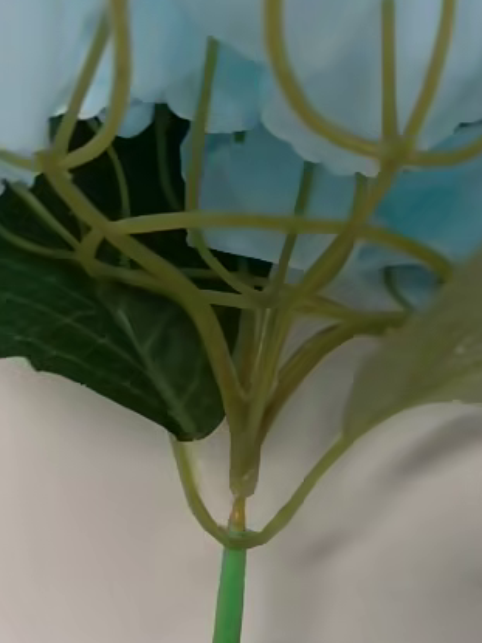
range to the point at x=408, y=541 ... 11.9 centimetres.
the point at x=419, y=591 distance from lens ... 11.7 centimetres.
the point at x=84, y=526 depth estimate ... 12.1 centimetres.
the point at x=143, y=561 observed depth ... 12.0 centimetres.
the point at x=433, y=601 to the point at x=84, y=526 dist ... 7.2 centimetres.
